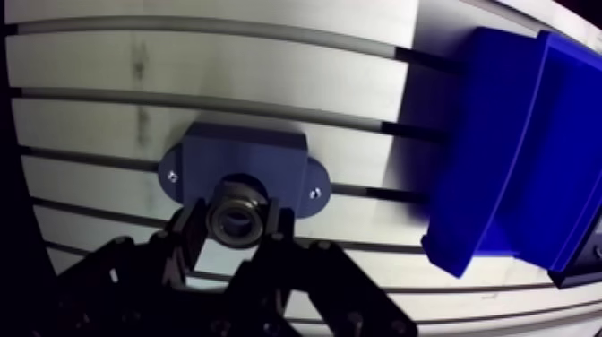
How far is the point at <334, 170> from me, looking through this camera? Around 23 cm.
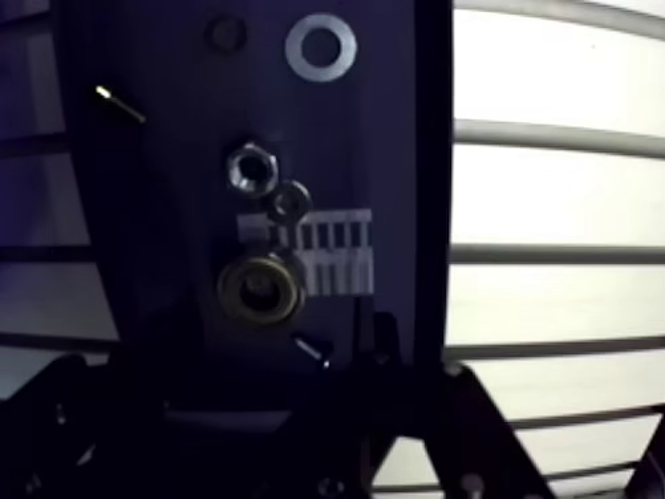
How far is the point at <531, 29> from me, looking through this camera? Around 16 cm.
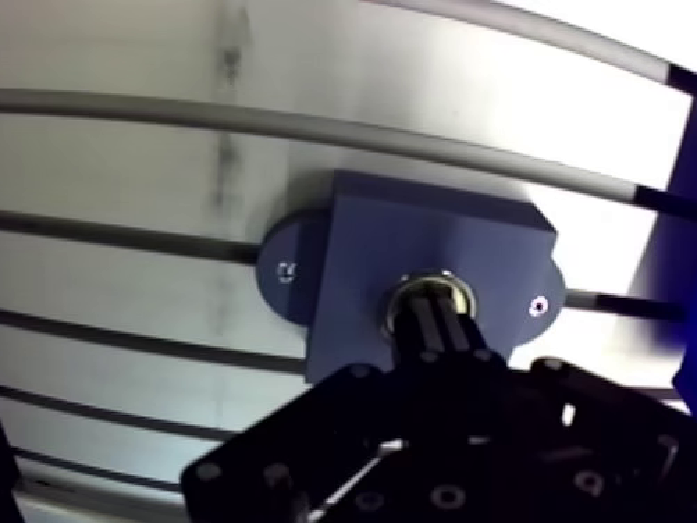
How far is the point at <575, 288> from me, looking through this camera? Around 22 cm.
